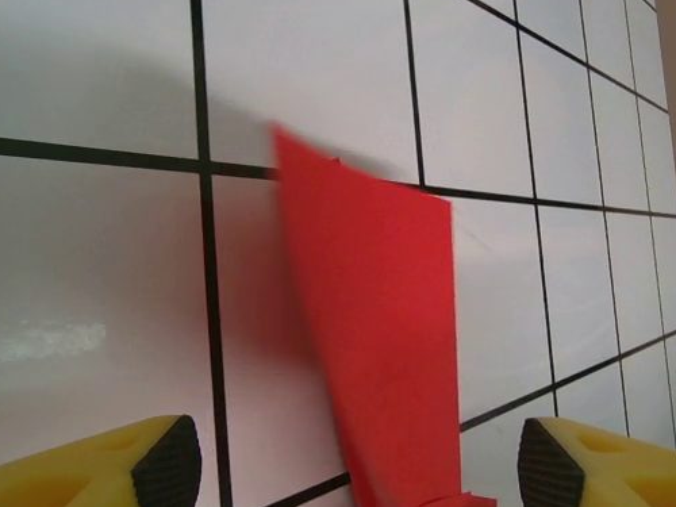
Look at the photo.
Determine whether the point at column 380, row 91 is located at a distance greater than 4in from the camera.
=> yep
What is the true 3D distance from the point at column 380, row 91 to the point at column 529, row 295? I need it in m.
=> 0.14m
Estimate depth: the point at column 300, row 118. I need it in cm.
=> 18cm
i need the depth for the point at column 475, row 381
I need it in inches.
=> 9in
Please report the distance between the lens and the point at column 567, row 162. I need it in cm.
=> 32cm
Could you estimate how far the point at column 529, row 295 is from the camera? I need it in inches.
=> 11in
